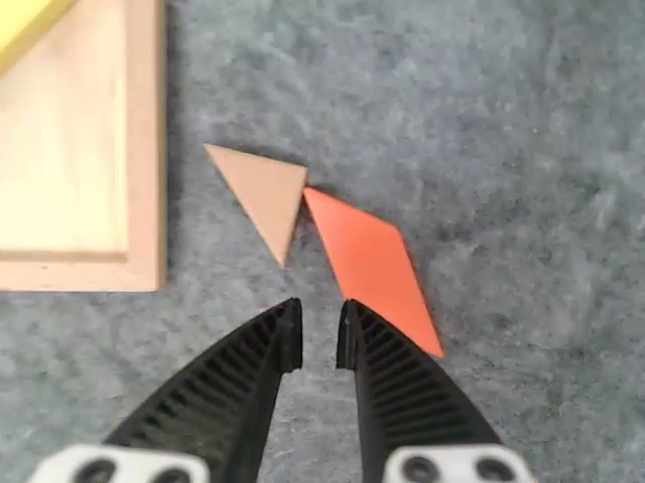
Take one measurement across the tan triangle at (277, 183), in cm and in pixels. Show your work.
Actual size: about 2.4 cm
Edges: (243, 206), (303, 167)
Apparent size = sqrt((303 - 243)^2 + (206 - 167)^2) = 72 px
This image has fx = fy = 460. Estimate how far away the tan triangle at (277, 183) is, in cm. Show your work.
Distance = focal length * actual size / apparent size = 460 * 2.4 / 72 = 15.3 cm
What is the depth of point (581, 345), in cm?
17.3
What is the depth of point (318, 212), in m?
0.155
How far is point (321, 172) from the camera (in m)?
0.159
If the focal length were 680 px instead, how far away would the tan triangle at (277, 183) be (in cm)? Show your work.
Distance = focal length * actual size / apparent size = 680 * 2.4 / 72 = 22.7 cm
